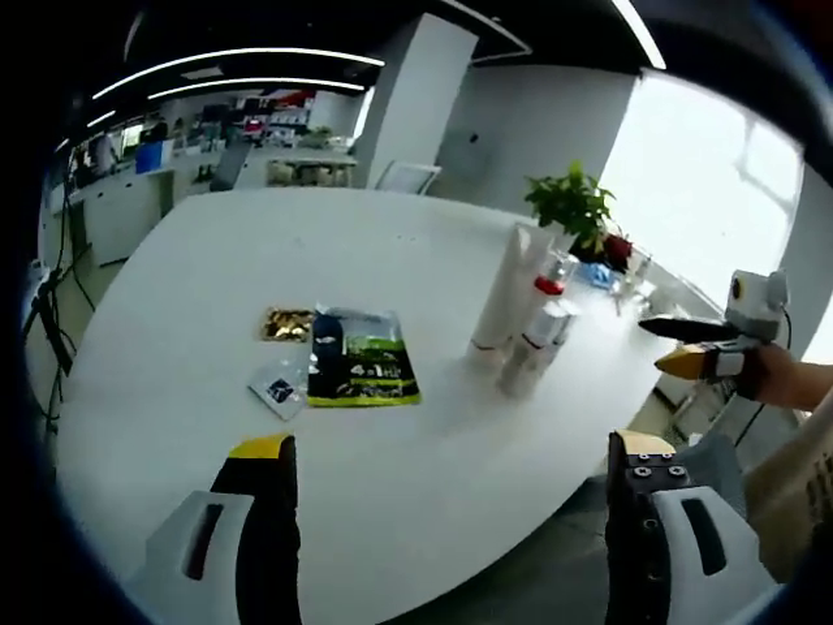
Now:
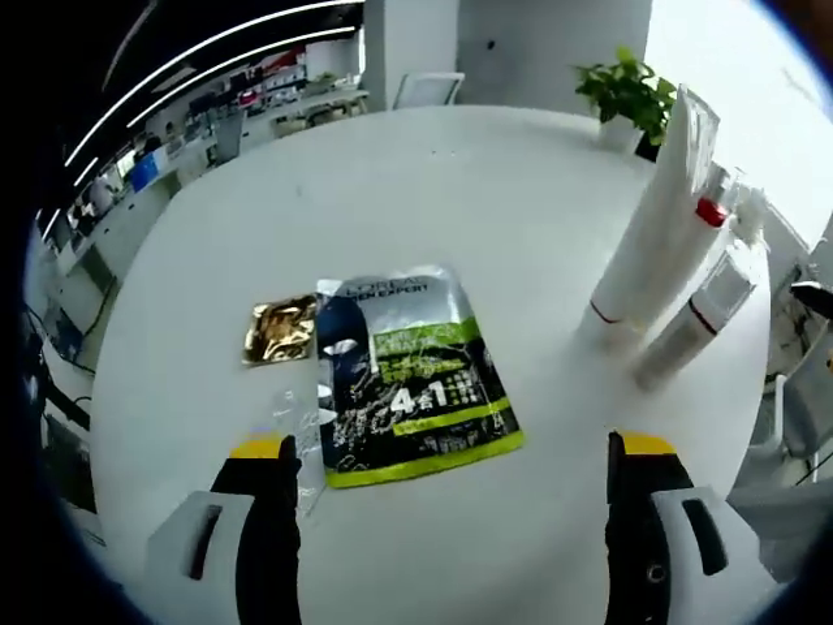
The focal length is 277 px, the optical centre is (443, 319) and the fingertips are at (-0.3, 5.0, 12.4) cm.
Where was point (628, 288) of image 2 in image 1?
[492, 328]
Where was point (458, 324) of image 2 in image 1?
[394, 342]
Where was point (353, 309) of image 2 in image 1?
[335, 323]
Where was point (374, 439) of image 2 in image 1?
[338, 385]
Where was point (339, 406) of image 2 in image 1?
[320, 368]
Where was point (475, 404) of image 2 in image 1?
[397, 378]
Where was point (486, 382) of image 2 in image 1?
[404, 370]
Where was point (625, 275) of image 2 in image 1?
[490, 321]
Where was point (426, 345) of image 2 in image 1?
[374, 347]
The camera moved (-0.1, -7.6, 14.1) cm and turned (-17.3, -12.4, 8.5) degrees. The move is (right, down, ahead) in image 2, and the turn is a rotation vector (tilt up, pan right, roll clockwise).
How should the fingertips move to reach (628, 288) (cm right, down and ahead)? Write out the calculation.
In image 1: (492, 328)
Lens distortion: too large to triangulate
Depth by eye ≈ 14.1 cm
Right of the camera ≈ 11.2 cm
Down from the camera ≈ -1.9 cm
Offset = (right, down, depth) − fingertips = (11.2, -1.9, 14.1) − (-0.3, 5.0, 12.4) = (11.5, -6.9, 1.7) cm
Between the fingers? no
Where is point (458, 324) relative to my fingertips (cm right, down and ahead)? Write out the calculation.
In image 1: (394, 342)
Lens distortion: small
With the camera's turn undone = (394, 342) rotated by (17.3, 12.4, -8.5) degrees = (452, 260)
Parallax in y = 260 − 324 = -64 px
Pixels from centre = 260 − 319 = -59 px
Depth = (focal length × move down − pixels from centre × move ahead) ÷ parallax = (277 × (-7.6) − (-59) × 14.1) ÷ (-64) = (-2105.2 − (-831.9)) ÷ (-64) = -1273.3 ÷ (-64) = 19.9 cm
Right of the camera = (x − centre x) × depth ÷ focal length = (458 − 443) × 19.9 ÷ 277 = 1.1 cm
Down from the camera = (y − centre y) × depth ÷ focal length = (324 − 319) × 19.9 ÷ 277 = 0.4 cm
Offset = (right, down, depth) − fingertips = (1.1, 0.4, 19.9) − (-0.3, 5.0, 12.4) = (1.4, -4.6, 7.5) cm
Between the fingers? no
